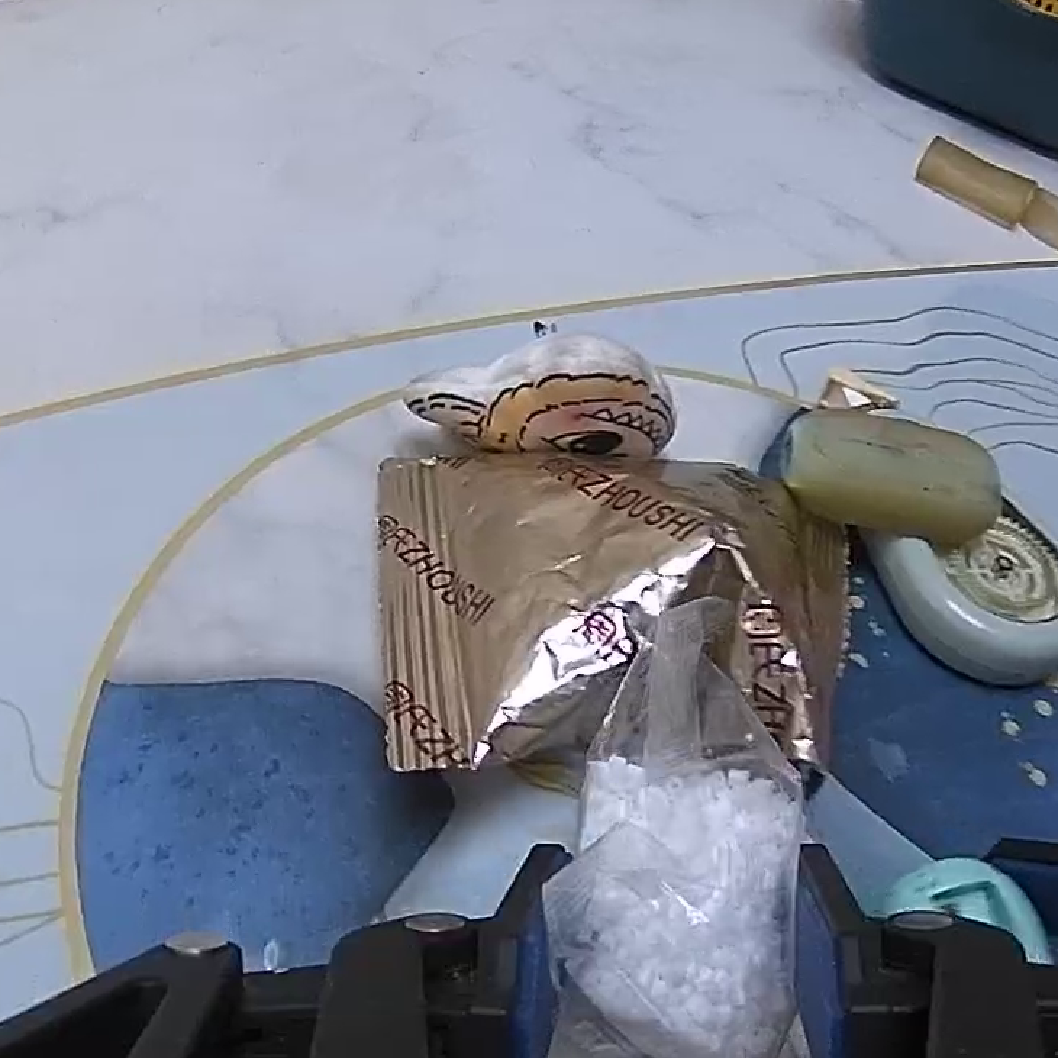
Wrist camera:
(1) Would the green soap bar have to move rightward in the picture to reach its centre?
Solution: no
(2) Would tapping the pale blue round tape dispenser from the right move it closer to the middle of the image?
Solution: yes
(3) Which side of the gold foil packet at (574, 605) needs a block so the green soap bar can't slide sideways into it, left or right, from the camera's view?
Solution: right
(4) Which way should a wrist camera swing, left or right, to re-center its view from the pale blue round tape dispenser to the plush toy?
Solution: left
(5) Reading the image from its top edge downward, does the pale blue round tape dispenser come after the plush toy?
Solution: yes
